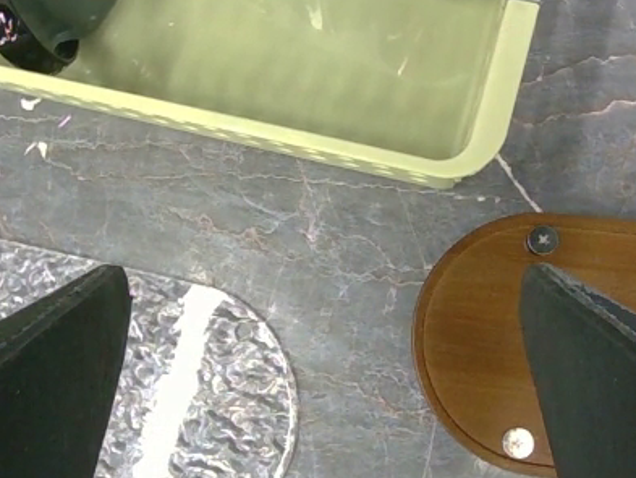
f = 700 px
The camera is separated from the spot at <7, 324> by 10.7 centimetres.
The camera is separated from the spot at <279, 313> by 31.8 centimetres.
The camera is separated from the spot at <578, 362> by 11.5 centimetres.
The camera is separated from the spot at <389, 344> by 30.8 centimetres.
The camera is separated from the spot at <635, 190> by 29.5 centimetres.
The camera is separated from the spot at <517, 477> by 29.4 centimetres.
